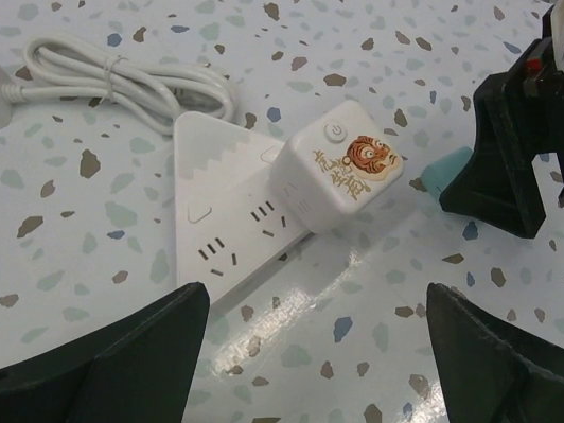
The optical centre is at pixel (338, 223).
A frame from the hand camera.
Q1. Please state where the white power strip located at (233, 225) is relative to the camera as three numbers (x, y, z) in centimetres, using axes x right, y down, z forward.
A1. (-6.8, 0.1, 27.0)

